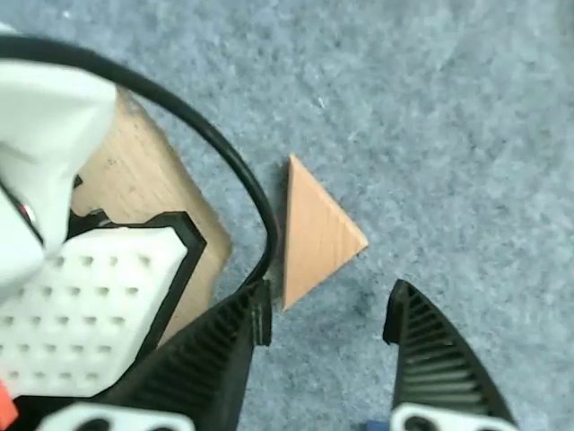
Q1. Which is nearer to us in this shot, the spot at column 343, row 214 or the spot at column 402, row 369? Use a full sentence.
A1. Of the spot at column 343, row 214 and the spot at column 402, row 369, the one in front from the camera's view is the spot at column 402, row 369.

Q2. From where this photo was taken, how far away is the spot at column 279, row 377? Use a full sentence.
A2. Seen from the camera, the spot at column 279, row 377 lies at a depth of 13.8 centimetres.

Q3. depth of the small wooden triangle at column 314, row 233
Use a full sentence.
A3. In camera coordinates, the small wooden triangle at column 314, row 233 has a depth of 11.7 centimetres.

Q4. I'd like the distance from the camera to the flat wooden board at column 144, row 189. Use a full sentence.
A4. The flat wooden board at column 144, row 189 is at a depth of 13.1 centimetres.

